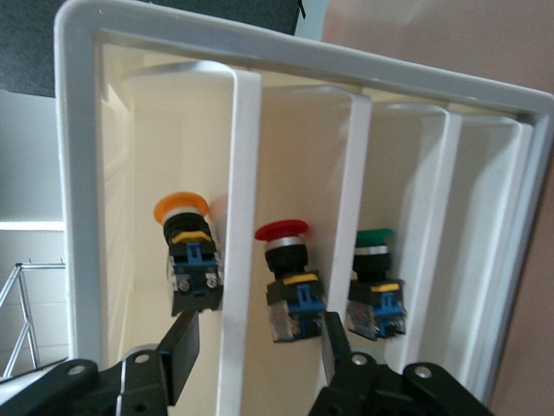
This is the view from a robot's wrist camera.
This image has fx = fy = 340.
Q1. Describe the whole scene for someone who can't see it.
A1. A pale bin with upright dividers holds three push-button parts, one with an orange cap, one with a red cap and one with a green cap. Each sits in its own compartment, and the compartment on the far right is empty. Black gripper fingers come in from the bottom edge, and a metal frame shows at the left.

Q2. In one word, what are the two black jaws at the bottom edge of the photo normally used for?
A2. Grasping

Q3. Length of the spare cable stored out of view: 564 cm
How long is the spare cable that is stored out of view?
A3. 564 cm

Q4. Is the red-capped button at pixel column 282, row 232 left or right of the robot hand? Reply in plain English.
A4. Right!

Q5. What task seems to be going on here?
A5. A gripper seems to be picking up or sorting push-button parts in a divided bin.

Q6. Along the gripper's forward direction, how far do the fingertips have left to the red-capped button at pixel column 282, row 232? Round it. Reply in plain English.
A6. 7 cm forward.

